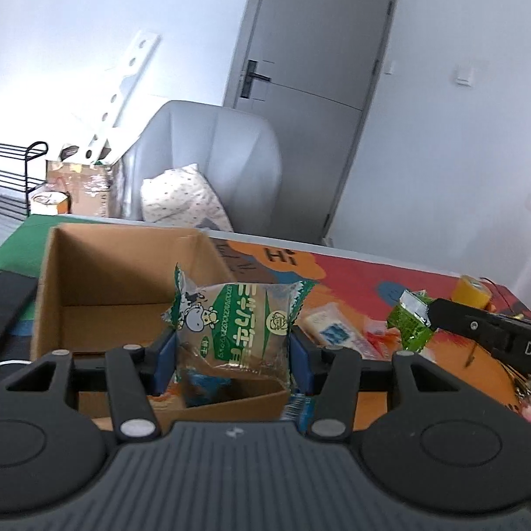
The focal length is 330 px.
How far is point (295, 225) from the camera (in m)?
2.153
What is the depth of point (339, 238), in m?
1.994
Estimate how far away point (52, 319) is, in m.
0.231
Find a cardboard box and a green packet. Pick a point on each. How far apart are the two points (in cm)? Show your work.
Cardboard box: pixel (107, 279), depth ≈ 31.8 cm
Green packet: pixel (231, 328), depth ≈ 13.2 cm
Difference in the image plane ≈ 12.9 cm
Depth difference = 31.8 - 13.2 = 18.6 cm
Total distance = √(difference in the image plane² + depth difference²) = √(12.9² + 18.6²) = 22.6 cm
